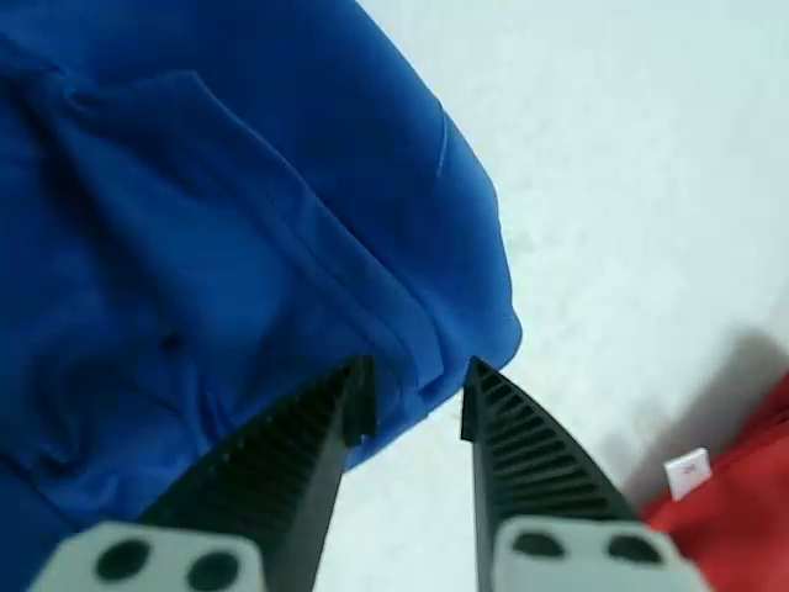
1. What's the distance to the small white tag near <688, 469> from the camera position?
0.184 metres from the camera.
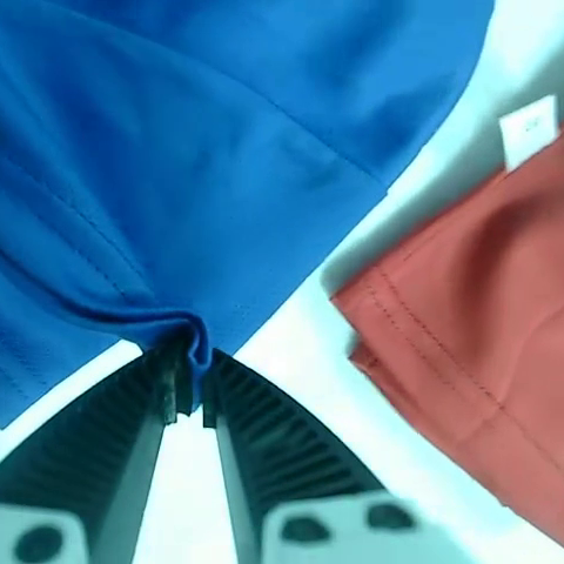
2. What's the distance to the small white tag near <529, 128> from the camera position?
0.146 metres from the camera.
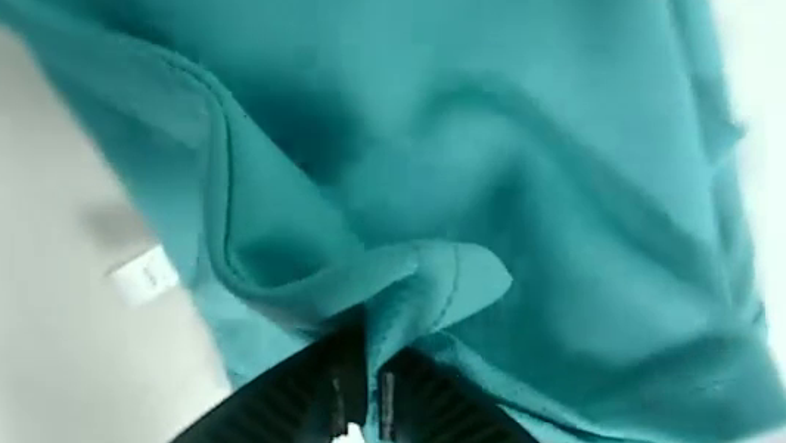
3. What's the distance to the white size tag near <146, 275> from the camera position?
0.190 metres from the camera.
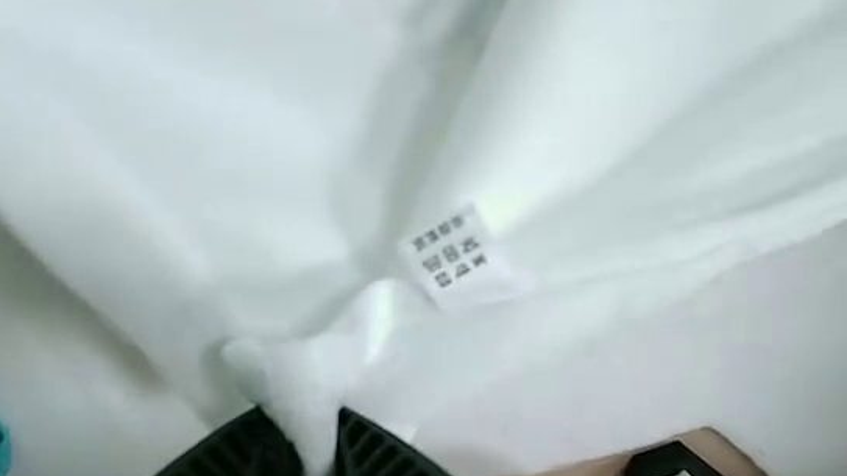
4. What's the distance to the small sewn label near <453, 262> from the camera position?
0.144 metres from the camera.
